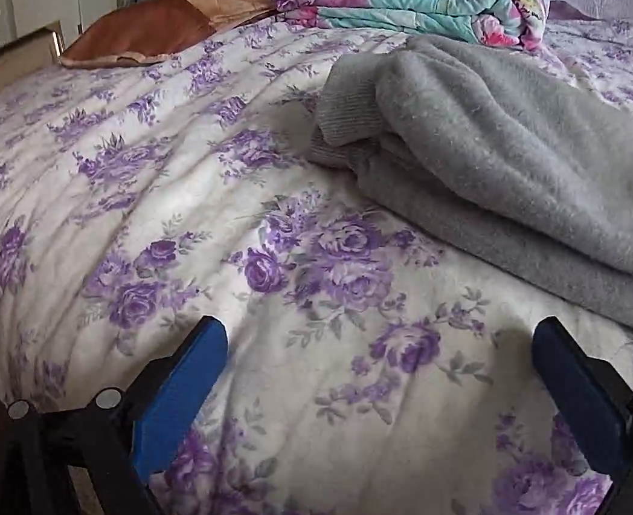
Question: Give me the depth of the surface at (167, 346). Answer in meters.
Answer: 0.112m.

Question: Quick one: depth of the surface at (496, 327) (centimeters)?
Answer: 10.6cm.

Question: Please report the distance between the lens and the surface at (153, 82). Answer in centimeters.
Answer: 35.0cm.

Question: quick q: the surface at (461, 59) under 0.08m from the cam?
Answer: No.

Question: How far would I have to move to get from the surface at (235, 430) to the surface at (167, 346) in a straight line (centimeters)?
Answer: 3.6cm.

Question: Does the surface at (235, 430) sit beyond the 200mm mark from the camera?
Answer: No.

